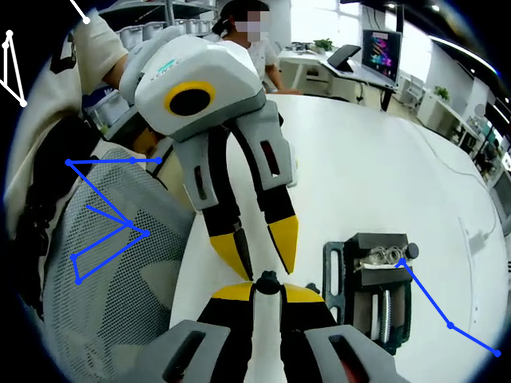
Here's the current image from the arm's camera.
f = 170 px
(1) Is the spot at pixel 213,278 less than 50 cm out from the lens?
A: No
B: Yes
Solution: B: Yes
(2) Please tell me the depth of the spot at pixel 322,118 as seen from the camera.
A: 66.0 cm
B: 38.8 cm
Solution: B: 38.8 cm
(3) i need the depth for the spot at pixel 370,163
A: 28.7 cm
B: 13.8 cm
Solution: A: 28.7 cm
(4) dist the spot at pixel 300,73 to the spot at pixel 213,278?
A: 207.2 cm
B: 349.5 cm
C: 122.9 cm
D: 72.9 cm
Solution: A: 207.2 cm
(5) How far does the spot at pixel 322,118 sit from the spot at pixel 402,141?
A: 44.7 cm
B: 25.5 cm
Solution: B: 25.5 cm
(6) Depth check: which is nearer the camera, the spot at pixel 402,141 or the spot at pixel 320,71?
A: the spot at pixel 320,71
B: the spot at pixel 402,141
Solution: B: the spot at pixel 402,141
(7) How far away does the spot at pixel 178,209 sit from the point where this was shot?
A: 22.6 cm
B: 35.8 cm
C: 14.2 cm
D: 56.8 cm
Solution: A: 22.6 cm
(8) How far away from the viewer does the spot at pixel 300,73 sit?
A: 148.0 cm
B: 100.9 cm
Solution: A: 148.0 cm
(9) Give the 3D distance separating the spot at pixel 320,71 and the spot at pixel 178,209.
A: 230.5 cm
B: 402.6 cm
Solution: B: 402.6 cm
